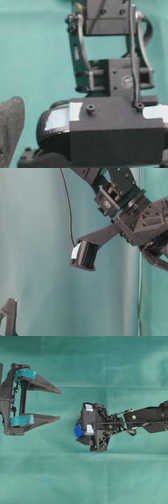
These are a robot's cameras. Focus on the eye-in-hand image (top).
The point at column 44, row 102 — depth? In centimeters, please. 52.7 cm
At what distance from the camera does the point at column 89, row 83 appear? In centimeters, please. 28.0 cm
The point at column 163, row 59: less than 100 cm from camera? yes
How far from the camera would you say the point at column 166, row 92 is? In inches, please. 21.1 in
